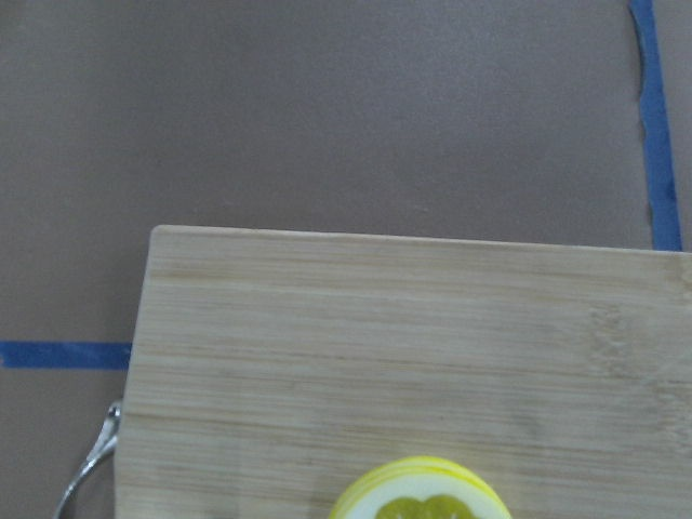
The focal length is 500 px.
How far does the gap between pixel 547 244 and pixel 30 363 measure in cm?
19.3

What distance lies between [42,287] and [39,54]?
0.341 ft

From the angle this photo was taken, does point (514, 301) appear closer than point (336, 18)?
Yes

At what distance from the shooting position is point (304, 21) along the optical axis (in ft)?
0.69

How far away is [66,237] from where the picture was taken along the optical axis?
0.20 metres

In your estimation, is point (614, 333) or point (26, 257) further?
point (26, 257)

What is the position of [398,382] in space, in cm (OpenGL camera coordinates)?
(1.6, -4.0, -16.1)

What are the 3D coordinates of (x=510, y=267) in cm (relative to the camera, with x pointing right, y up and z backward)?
(5.5, -0.3, -16.8)

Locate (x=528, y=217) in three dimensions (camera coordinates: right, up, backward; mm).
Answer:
(68, 15, -188)

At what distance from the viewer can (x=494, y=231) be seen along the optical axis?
0.19m

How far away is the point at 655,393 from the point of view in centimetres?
15.6

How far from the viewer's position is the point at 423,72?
0.667 feet

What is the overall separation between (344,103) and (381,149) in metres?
0.03

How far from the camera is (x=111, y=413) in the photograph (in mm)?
177

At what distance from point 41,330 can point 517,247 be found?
17.8cm

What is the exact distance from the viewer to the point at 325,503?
0.507 feet

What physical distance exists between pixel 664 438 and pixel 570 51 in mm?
147

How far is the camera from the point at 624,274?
0.541 feet

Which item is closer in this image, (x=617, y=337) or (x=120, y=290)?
(x=617, y=337)

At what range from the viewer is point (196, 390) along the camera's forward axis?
16.4cm

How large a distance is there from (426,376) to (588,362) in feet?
0.17
